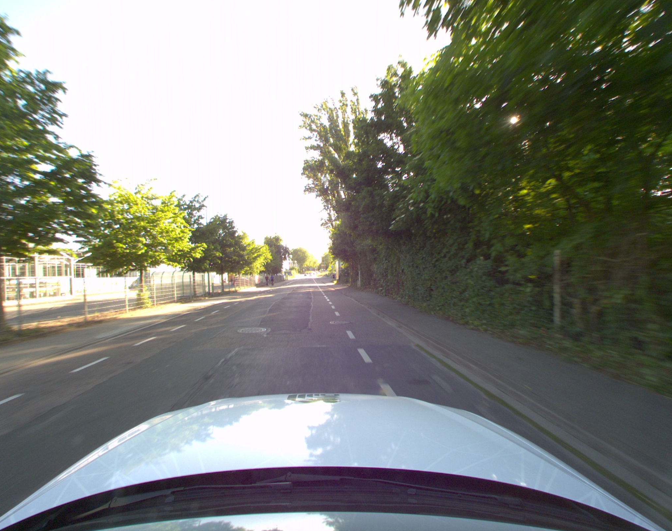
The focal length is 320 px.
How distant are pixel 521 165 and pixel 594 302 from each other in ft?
7.91

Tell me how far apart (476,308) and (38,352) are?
405 inches

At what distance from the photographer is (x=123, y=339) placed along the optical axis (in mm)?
7881

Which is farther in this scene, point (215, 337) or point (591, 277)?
point (215, 337)

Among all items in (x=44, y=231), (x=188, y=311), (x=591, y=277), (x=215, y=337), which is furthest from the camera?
(x=188, y=311)

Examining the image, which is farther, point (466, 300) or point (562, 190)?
point (466, 300)

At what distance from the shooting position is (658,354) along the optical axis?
4374mm

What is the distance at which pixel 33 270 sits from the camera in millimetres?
30618

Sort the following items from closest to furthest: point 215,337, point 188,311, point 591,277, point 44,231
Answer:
point 591,277, point 215,337, point 44,231, point 188,311

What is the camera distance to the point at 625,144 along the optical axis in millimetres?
3881

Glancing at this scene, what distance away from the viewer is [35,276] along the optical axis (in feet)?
80.7

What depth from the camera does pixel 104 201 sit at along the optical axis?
9.16 m

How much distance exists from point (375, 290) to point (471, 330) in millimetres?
13991

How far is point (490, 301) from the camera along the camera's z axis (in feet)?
26.4

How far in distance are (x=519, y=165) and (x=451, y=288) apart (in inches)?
210

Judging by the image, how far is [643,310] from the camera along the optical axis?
4.94 m

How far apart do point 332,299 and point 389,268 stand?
3.93 m

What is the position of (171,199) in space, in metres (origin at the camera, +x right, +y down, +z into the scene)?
(-8.16, -3.24, 15.25)

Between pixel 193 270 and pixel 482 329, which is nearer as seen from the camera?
pixel 482 329

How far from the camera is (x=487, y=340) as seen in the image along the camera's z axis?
6.45 metres

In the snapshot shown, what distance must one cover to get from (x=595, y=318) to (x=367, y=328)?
4606 millimetres

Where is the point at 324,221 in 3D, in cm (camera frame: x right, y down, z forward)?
(-187, -662, 4897)

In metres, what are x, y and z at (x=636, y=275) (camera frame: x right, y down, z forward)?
(4.35, 0.15, 5.05)
